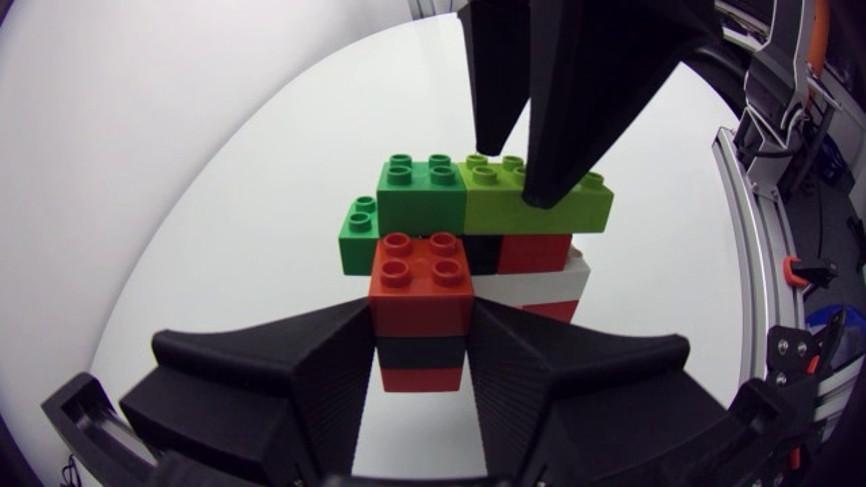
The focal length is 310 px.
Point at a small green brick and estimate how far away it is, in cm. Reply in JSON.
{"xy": [359, 232], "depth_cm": 11.6}
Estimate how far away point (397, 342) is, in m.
0.097
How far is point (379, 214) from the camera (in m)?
0.107
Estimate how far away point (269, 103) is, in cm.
61.8
